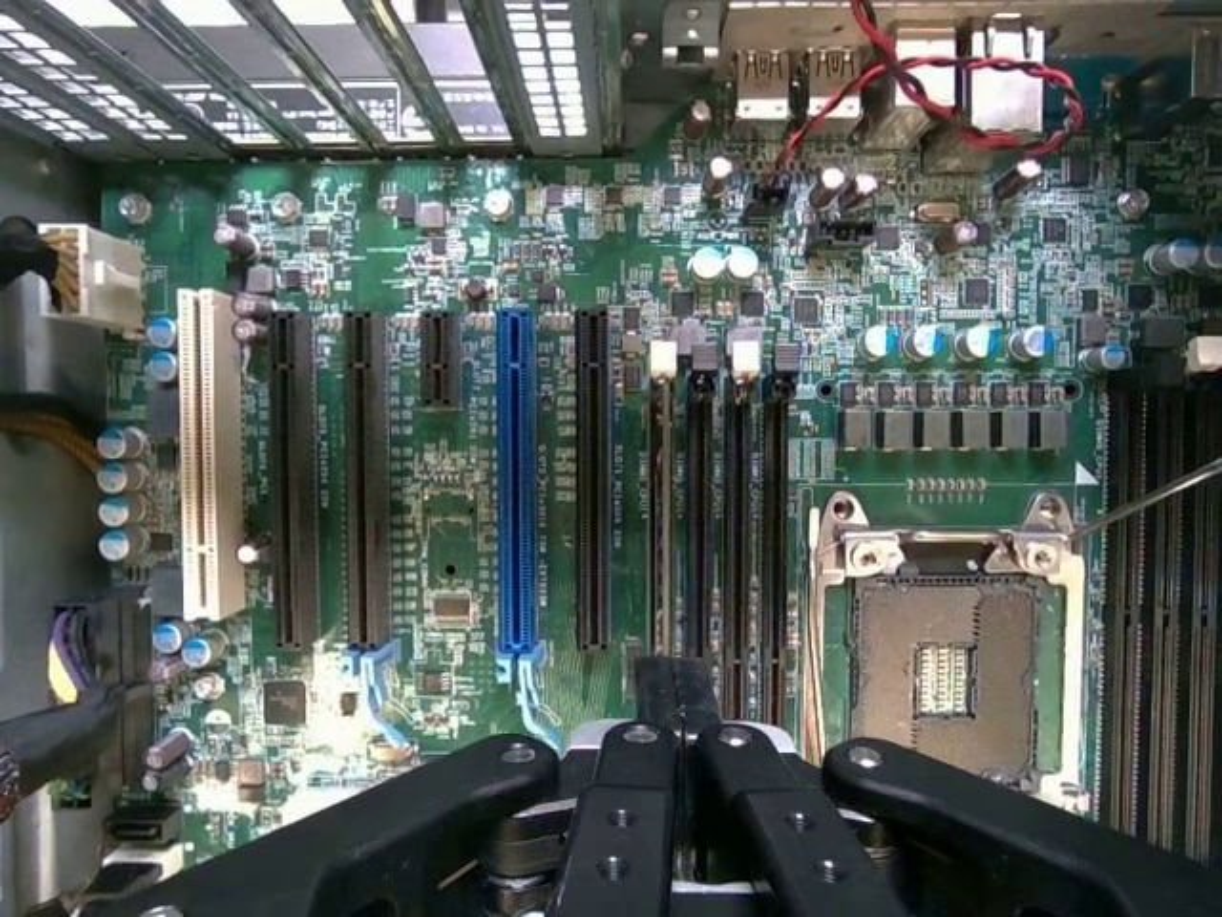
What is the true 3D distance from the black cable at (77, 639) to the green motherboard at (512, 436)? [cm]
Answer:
11.4 cm
